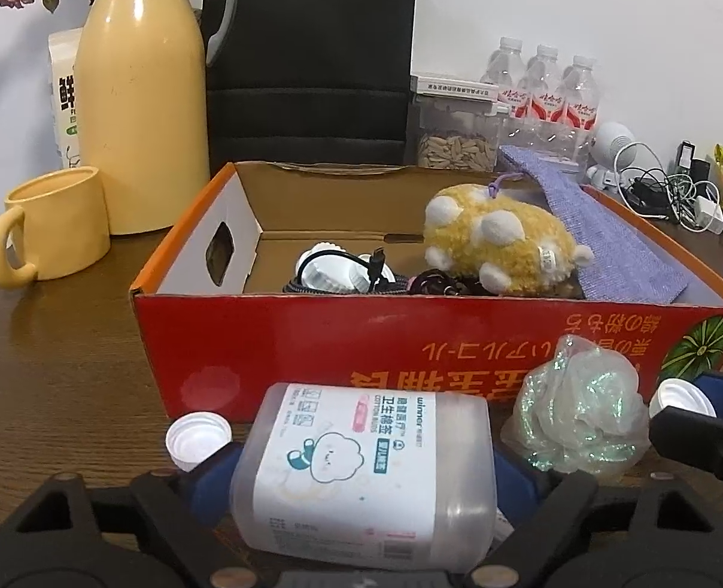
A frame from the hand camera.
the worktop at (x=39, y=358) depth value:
0.232 m
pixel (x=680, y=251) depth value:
0.258 m
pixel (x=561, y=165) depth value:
0.542 m
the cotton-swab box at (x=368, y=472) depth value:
0.125 m
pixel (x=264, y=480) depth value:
0.122 m
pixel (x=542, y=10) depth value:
0.549 m
